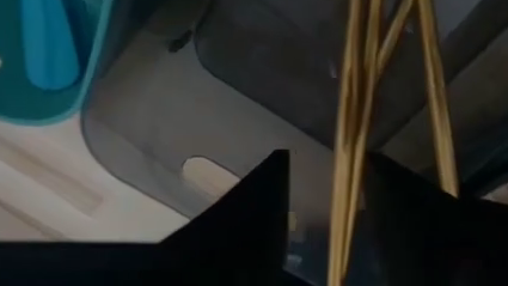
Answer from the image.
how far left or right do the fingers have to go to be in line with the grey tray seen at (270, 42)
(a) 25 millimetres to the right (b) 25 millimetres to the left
b
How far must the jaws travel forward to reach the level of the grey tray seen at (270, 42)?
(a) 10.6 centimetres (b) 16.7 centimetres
a
